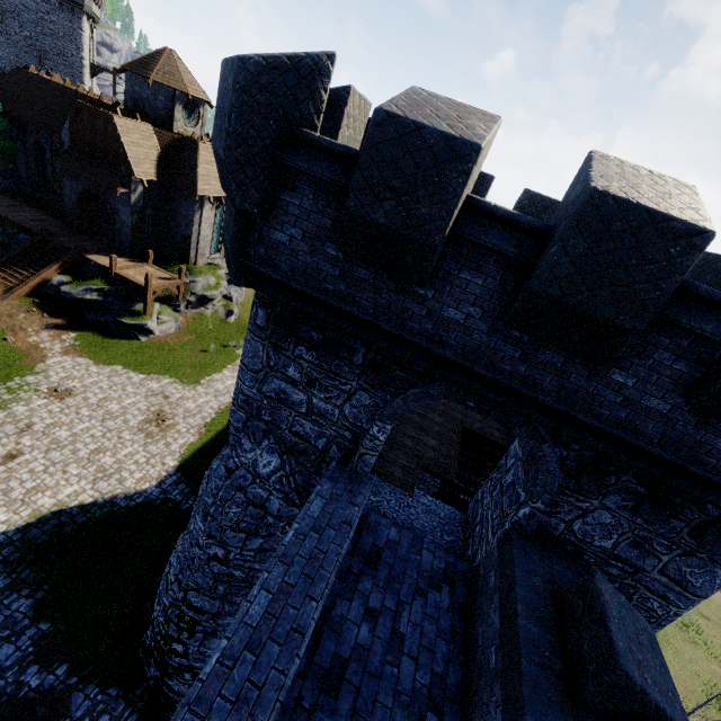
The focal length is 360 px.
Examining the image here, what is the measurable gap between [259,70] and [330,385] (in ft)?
16.2

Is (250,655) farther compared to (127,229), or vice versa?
(127,229)

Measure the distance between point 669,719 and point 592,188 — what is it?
6074 mm

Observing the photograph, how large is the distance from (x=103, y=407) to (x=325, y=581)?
20.0m

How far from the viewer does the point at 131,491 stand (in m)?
16.7

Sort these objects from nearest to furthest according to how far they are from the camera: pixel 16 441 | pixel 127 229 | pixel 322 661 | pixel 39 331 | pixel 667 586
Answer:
1. pixel 322 661
2. pixel 667 586
3. pixel 16 441
4. pixel 39 331
5. pixel 127 229

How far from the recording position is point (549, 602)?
5.67 meters

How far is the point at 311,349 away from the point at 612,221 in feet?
16.1

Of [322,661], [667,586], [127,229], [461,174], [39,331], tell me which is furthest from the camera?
[127,229]

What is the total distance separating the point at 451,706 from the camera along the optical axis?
5.52 m

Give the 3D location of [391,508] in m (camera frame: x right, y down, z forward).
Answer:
(0.77, 3.69, 8.98)

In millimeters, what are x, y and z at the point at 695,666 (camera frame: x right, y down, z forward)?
(22952, 20946, 24688)

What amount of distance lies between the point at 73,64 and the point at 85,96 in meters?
20.3

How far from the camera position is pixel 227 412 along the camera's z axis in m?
22.8

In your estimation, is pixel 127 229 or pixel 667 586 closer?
pixel 667 586

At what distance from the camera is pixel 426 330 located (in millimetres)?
5555

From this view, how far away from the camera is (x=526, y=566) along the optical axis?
20.1ft

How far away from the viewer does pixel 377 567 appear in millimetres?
7066

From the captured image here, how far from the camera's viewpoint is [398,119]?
4.19 meters

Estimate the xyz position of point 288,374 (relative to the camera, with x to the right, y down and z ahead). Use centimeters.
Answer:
(-145, 29, 730)

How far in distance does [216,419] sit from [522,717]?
20.8 meters

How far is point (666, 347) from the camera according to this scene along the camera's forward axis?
464 cm

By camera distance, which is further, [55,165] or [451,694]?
[55,165]
